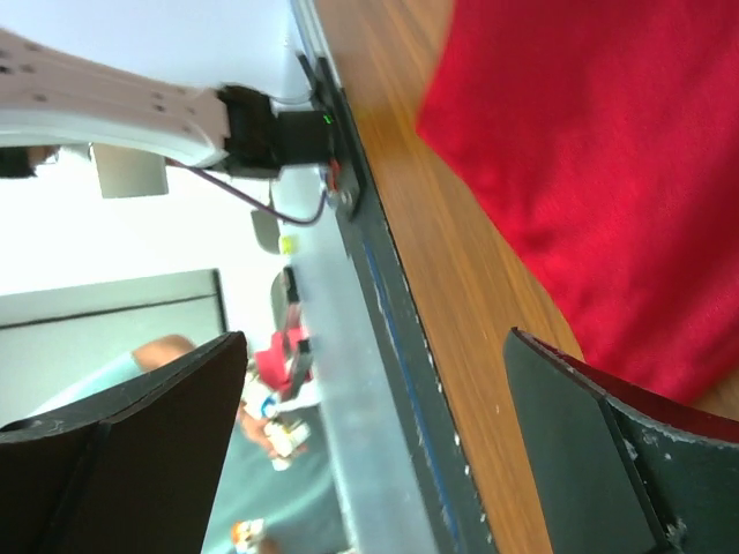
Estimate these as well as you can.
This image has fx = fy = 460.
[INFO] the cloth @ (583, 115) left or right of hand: right
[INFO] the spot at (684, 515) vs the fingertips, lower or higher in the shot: lower
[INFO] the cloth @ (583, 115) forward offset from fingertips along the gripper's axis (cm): 9.4
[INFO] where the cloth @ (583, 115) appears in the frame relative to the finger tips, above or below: above
